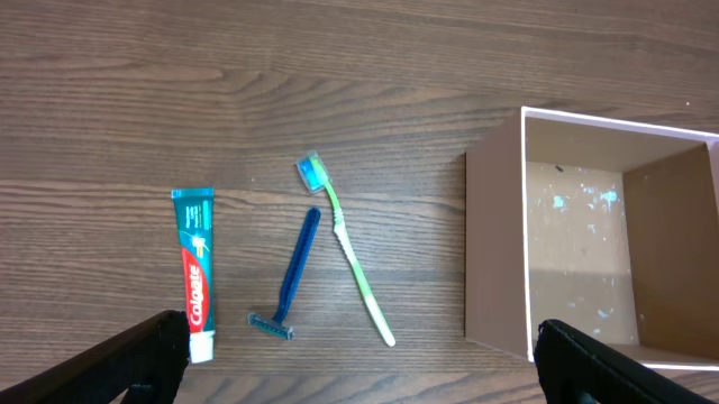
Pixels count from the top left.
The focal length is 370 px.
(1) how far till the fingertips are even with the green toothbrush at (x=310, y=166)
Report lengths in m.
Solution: 0.248 m forward.
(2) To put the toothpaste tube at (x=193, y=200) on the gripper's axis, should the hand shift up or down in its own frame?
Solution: You'd move down.
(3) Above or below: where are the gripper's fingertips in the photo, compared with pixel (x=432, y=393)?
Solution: In the photo, the gripper's fingertips are above pixel (x=432, y=393).
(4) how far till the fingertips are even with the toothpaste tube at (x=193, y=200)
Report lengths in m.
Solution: 0.217 m forward.
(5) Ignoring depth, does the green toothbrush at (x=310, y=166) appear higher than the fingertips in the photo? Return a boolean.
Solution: True.
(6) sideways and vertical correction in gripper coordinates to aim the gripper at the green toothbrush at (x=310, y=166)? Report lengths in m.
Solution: It's 0.046 m left and 0.046 m down.
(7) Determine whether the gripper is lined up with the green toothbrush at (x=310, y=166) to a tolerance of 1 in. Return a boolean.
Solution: False
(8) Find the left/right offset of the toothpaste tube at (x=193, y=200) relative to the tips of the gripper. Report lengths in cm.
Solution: It's 14.6 cm left.
